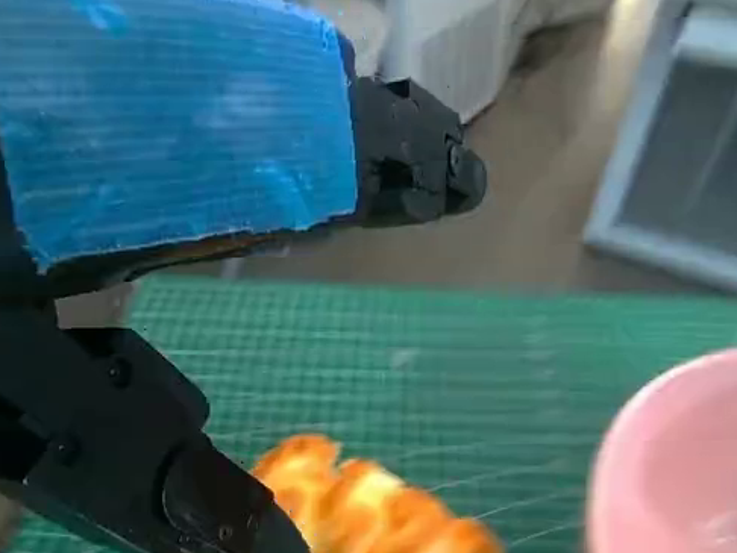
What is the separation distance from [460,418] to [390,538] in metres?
0.108

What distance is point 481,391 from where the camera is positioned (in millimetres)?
344

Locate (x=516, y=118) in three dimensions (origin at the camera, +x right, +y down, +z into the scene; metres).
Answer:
(0.491, -0.523, 2.014)

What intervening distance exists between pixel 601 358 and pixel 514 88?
2010mm

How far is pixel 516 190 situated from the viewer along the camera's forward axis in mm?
1669

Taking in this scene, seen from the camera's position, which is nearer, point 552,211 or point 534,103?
point 552,211

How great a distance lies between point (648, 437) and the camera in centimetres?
22.8

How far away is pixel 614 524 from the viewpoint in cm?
20.2

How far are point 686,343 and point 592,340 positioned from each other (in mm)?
60

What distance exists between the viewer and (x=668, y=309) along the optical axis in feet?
1.316

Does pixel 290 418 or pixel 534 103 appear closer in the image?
pixel 290 418

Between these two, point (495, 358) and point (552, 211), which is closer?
point (495, 358)

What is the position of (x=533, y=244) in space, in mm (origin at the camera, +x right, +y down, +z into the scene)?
(407, -78, 1484)

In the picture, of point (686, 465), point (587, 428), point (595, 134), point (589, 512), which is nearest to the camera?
point (589, 512)

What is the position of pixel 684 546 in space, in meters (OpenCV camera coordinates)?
(0.136, 0.116, 0.249)

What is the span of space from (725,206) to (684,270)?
0.174 m

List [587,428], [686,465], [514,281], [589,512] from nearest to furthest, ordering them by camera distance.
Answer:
[589,512], [686,465], [587,428], [514,281]

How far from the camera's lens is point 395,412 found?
331 mm

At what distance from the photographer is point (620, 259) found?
4.700 feet

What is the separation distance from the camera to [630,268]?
1.407 m

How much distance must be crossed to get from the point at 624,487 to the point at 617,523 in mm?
15

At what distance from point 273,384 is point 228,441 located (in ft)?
0.147

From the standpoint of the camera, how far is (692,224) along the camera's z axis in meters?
1.297
